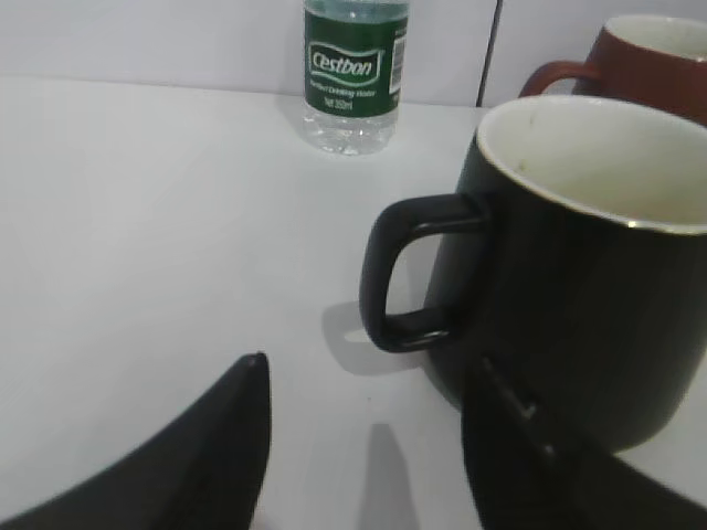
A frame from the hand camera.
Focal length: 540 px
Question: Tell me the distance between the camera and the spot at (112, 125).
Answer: 34.6 cm

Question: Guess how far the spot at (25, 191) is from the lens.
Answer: 27.9 cm

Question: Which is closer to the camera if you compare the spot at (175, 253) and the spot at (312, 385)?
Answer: the spot at (312, 385)

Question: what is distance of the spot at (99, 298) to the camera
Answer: 22.0 cm

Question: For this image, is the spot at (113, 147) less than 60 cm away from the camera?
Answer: yes

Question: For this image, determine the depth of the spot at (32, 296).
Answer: 21.9 cm

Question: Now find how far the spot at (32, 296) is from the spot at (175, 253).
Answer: 5.7 cm

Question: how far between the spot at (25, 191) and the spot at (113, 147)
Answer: 5.8 cm

